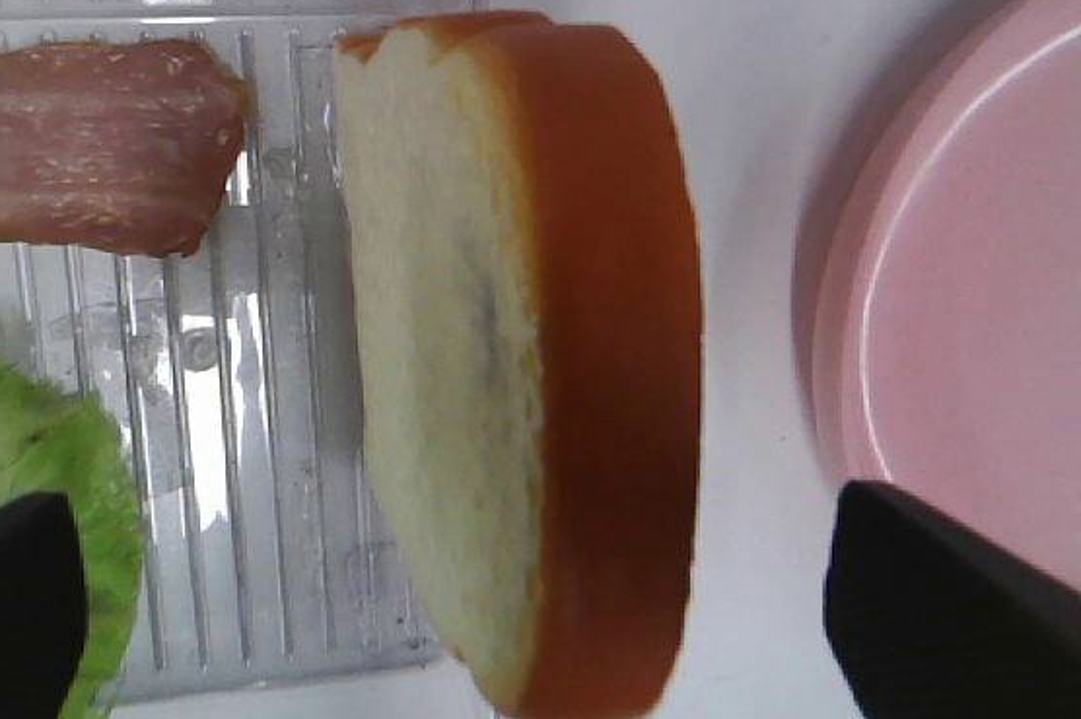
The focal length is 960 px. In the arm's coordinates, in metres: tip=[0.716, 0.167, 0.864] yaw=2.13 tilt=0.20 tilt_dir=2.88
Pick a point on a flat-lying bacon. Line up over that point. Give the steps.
Flat-lying bacon: pixel (102, 146)
Where the gripper would land: (424, 467)
Offset right in the picture ≈ -0.062 m
Offset up in the picture ≈ 0.042 m
Picture right, in the arm's axes = (cos(yaw), sin(yaw)) = (cos(2.13), sin(2.13)) = (-0.531, 0.848)
Picture up, in the arm's axes = (-sin(yaw), cos(yaw)) = (-0.848, -0.531)
Move = offset right × picture right + offset up × picture up = -0.062 × (-0.531, 0.848) + 0.042 × (-0.848, -0.531) = (-0.003, -0.075) m
Target = tip + move = (0.716, 0.167) + (-0.003, -0.075) = (0.713, 0.092) m
Distance to move = √((-0.003)² + (-0.075)²) = 0.075 m
Lined up to begin with (within 0.02 m)? 0.075 ≥ 0.02, so no
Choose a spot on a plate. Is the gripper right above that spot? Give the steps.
Plate: pixel (949, 302)
Where the gripper would land: (424, 467)
Offset right in the picture ≈ 0.153 m
Offset up in the picture ≈ 0.002 m
Picture right, in the arm's axes = (cos(yaw), sin(yaw)) = (cos(2.13), sin(2.13)) = (-0.531, 0.848)
Picture up, in the arm's axes = (-sin(yaw), cos(yaw)) = (-0.848, -0.531)
Move = offset right × picture right + offset up × picture up = 0.153 × (-0.531, 0.848) + 0.002 × (-0.848, -0.531) = (-0.083, 0.129) m
Target = tip + move = (0.716, 0.167) + (-0.083, 0.129) = (0.633, 0.296) m
Distance to move = √((-0.083)² + 0.129²) = 0.153 m
Lined up (within 0.02 m)? 0.153 ≥ 0.02, so no
